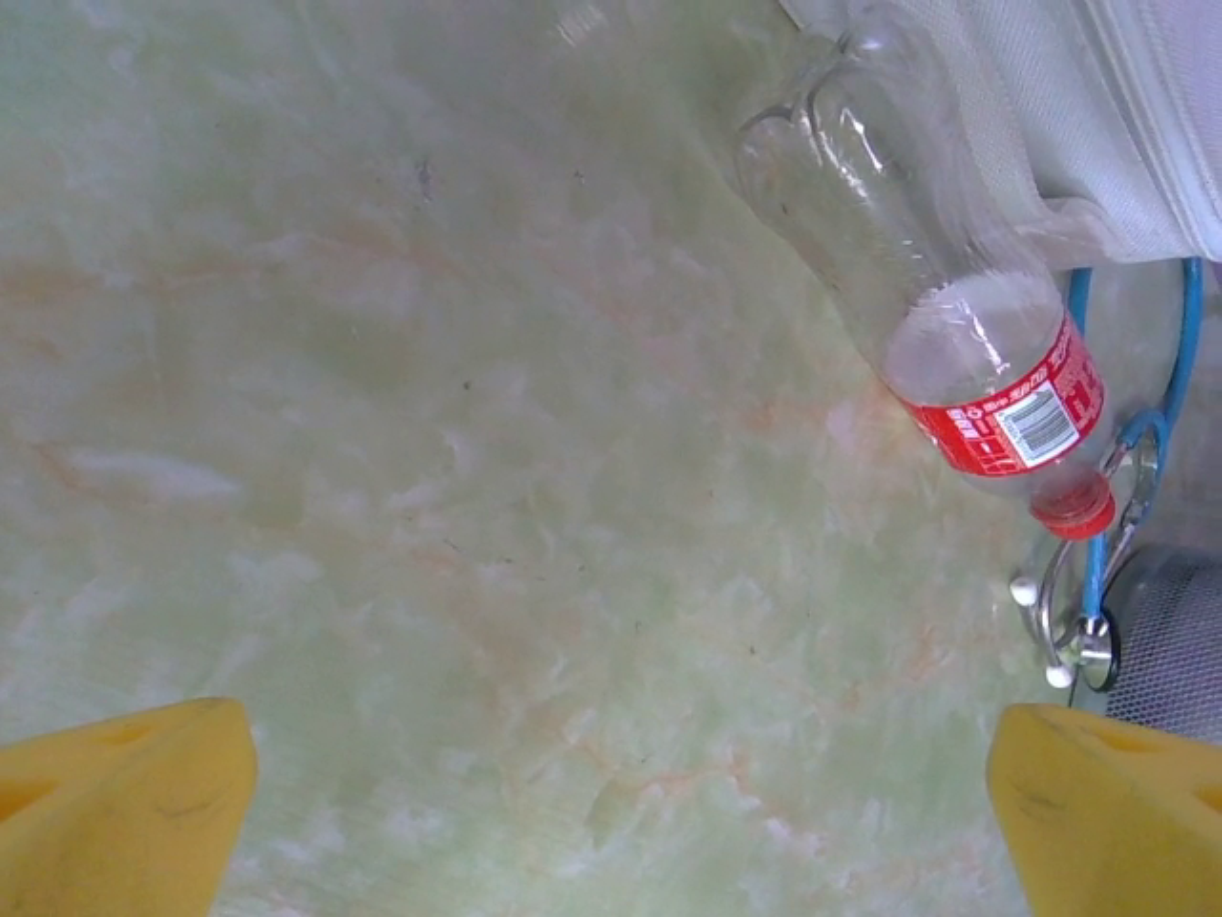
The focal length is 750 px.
the red cap-the bottle closer to camera: The bottle.
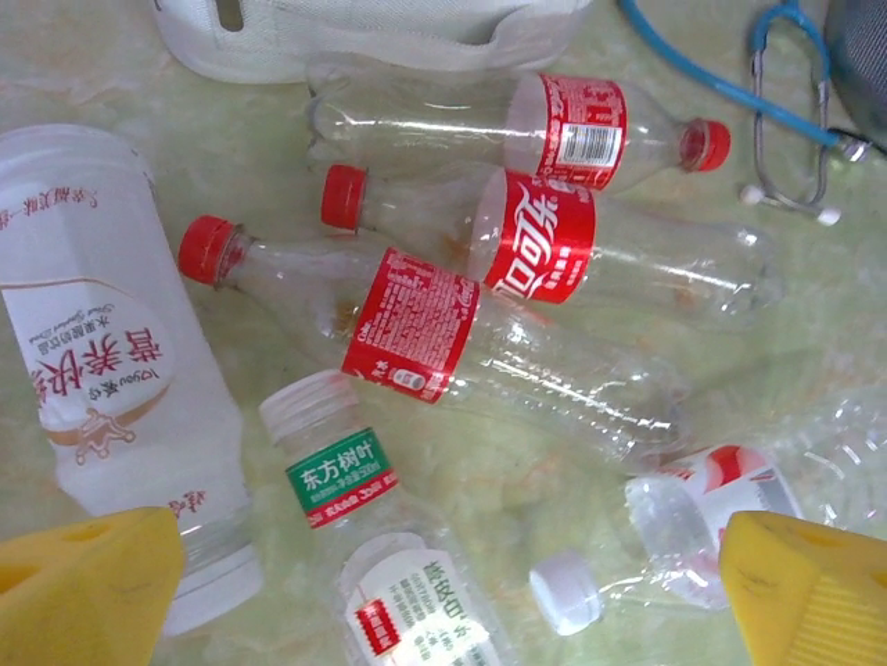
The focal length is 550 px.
the white bottle at (x=140, y=415)-the stethoscope closer to camera: The white bottle.
